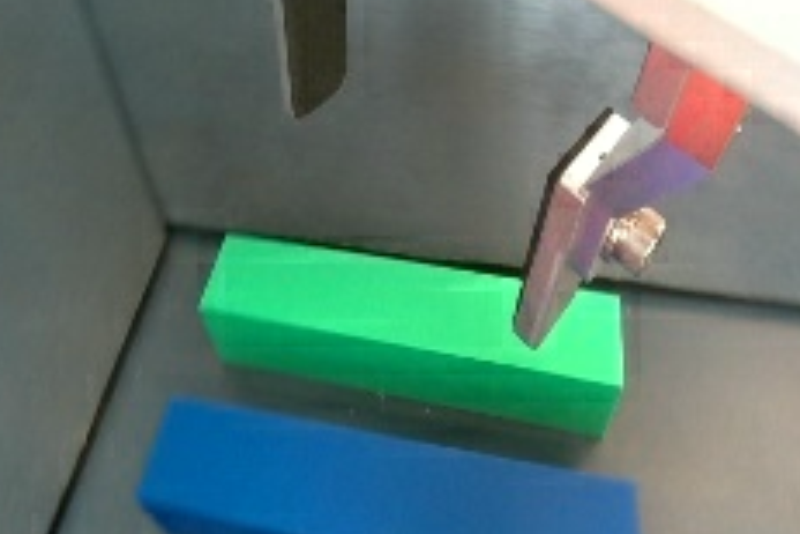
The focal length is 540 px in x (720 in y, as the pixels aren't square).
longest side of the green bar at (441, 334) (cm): 20
